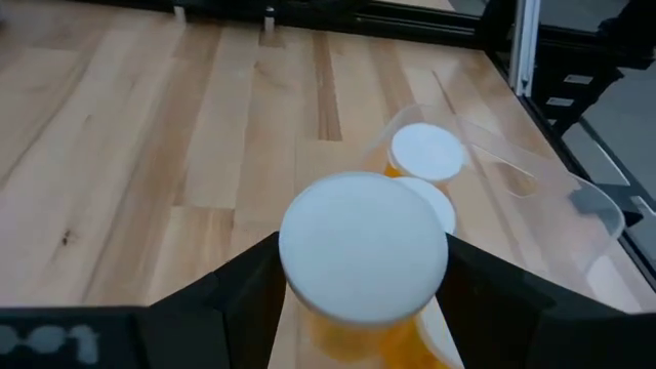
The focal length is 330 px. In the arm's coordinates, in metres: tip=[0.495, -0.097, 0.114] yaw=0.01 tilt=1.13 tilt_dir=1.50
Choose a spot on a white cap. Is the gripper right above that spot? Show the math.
White cap: at (363, 239)
Where the gripper would land: (361, 245)
Gap right in the image ≈ -0.005 m
Gap up in the image ≈ -0.012 m
Image right, in the arm's axes = (cos(yaw), sin(yaw)) = (cos(0.01), sin(0.01)) = (1.000, 0.010)
Image up, in the arm's axes = (-sin(yaw), cos(yaw)) = (-0.010, 1.000)
Move = gap right × image right + gap up × image up = -0.005 × (1.000, 0.010) + (-0.012) × (-0.010, 1.000) = (-0.005, -0.012) m
New position = tip + move = (0.495, -0.097) + (-0.005, -0.012) = (0.490, -0.109) m
Distance to move = √((-0.005)² + (-0.012)²) = 0.013 m
Lined up (within 0.02 m)? 0.013 < 0.02, so yes
